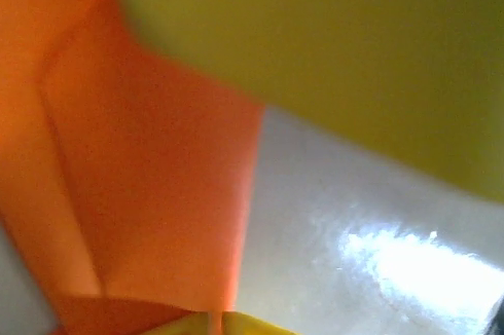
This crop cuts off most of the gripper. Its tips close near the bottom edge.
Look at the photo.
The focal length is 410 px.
1. gripper to the orange sheet at pixel <147, 194>: go left or go right? Answer in JSON.
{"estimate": "left"}
2. So how far away from us is the orange sheet at pixel <147, 194> in this picture (centimeters)? Roughly is fine. Answer in JSON.
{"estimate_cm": 8}
